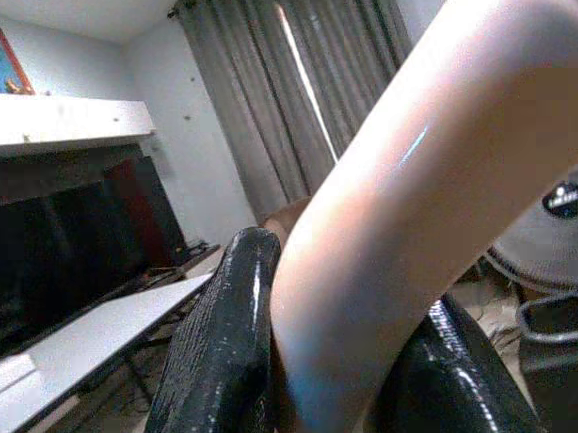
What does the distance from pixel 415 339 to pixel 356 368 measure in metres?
0.010

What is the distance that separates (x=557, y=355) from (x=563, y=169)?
1.044m

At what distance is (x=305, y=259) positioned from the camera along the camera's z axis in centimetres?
6.0

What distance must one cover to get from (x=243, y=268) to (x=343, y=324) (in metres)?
0.018

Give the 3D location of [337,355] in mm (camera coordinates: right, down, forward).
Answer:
(7, 21, 63)

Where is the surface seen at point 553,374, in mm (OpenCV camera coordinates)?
(560, 334, 871)

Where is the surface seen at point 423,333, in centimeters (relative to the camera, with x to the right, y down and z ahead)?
(2.1, 1.8, 6.4)

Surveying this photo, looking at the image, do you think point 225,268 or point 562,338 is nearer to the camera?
point 225,268

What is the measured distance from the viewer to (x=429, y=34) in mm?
61

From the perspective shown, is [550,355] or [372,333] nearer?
[372,333]

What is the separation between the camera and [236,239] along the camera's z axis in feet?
0.290

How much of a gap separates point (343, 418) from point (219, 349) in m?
0.024

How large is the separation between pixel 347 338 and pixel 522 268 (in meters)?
1.051

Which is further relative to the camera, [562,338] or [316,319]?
[562,338]

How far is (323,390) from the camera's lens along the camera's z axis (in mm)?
62

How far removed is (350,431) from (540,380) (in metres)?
1.020

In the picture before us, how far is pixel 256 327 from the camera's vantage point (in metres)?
0.057

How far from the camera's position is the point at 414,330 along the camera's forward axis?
0.063 metres

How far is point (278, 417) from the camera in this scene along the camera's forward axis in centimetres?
6.1

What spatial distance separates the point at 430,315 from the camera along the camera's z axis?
0.217ft

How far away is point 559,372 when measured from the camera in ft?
2.844
